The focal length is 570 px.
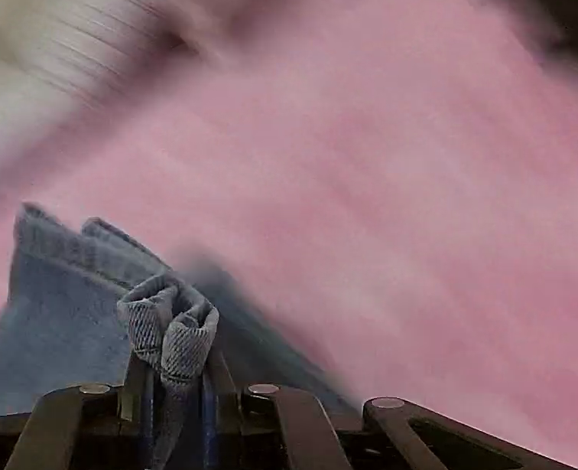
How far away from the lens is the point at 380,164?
15.96 inches

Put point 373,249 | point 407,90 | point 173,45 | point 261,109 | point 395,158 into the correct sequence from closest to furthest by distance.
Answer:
point 373,249
point 395,158
point 407,90
point 261,109
point 173,45

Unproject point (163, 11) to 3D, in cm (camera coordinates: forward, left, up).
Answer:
(76.5, 17.2, 32.2)

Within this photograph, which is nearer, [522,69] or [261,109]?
[522,69]

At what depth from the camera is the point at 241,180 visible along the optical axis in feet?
1.613

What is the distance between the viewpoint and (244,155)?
20.59 inches

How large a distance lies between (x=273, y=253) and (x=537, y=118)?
20.1cm

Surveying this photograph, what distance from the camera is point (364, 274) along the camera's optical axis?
32.1 centimetres

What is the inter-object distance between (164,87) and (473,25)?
0.479 metres

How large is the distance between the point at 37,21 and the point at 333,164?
1.902m

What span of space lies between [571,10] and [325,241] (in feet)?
0.853

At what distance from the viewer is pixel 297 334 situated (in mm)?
308

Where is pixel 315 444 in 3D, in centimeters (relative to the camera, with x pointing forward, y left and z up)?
(8.0, -0.5, -3.0)

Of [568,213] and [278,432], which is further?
[568,213]

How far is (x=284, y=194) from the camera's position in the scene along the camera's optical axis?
0.437 m

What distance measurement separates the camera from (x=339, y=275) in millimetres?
331

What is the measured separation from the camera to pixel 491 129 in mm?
367

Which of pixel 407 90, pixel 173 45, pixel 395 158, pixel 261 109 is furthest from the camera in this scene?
pixel 173 45

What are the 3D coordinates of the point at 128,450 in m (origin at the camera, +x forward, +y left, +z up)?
(0.088, 0.026, -0.036)

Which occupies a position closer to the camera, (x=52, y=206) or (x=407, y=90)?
(x=407, y=90)

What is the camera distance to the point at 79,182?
67.8 centimetres

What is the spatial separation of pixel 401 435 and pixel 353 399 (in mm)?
178

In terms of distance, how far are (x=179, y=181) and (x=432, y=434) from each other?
48.3 centimetres
